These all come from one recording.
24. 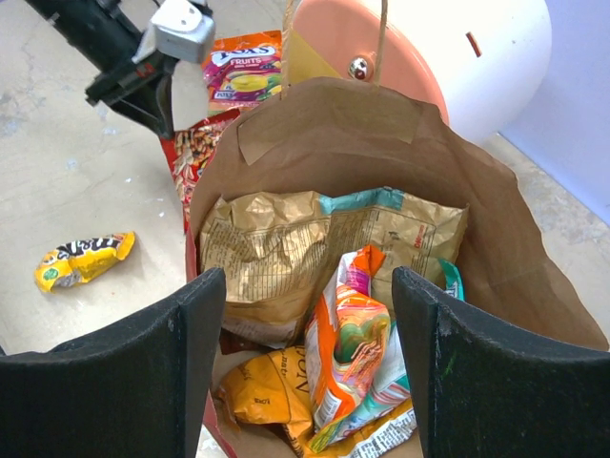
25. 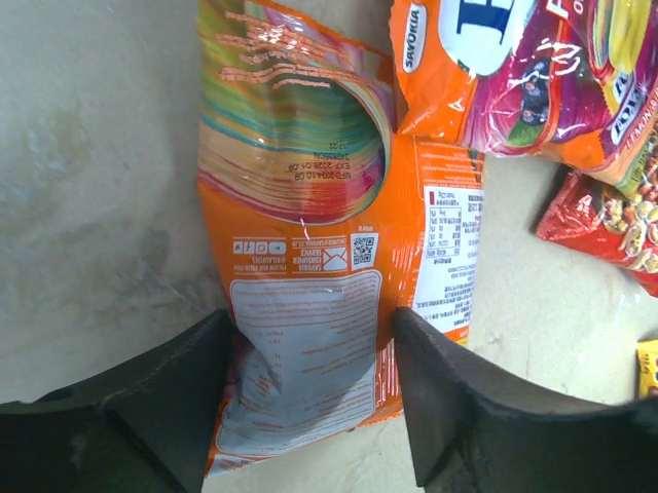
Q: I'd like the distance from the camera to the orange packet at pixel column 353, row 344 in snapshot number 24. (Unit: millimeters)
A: About 280 millimetres.
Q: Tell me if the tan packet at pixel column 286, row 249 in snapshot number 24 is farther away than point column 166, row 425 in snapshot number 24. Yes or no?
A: yes
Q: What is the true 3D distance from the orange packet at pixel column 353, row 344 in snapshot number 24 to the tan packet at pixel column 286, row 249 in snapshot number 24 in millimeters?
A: It comes to 103 millimetres.
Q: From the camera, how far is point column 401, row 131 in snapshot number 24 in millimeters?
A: The depth is 302 millimetres.
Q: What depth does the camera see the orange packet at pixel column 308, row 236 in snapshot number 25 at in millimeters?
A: Close to 119 millimetres.
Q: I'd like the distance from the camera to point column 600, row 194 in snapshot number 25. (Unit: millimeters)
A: I'd say 214 millimetres.
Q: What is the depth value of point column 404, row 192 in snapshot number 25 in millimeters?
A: 137 millimetres.
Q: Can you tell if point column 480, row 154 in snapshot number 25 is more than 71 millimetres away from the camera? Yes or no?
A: yes
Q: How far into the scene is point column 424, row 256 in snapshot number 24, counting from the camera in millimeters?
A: Maybe 349 millimetres.
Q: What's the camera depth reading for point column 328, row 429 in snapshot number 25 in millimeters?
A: About 139 millimetres from the camera.
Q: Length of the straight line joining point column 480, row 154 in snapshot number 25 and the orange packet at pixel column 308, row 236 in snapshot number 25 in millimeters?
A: Somewhere around 85 millimetres.
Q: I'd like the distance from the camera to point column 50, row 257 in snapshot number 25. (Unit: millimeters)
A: Its depth is about 123 millimetres.
